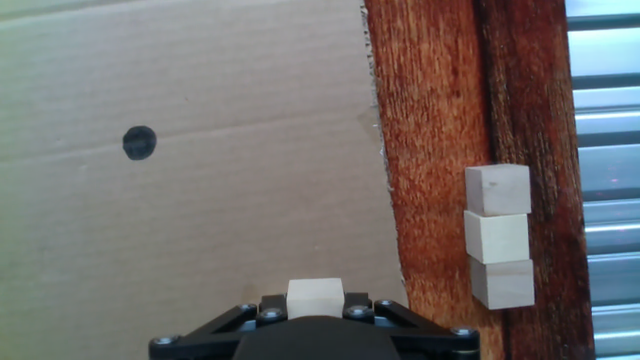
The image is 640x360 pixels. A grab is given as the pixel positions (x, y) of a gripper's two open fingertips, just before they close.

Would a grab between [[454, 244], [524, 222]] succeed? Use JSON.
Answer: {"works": true}

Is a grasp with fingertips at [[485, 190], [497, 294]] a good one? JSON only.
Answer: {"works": false, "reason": "finger_hits_object"}

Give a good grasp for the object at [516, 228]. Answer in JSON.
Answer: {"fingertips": [[436, 235], [542, 225]]}

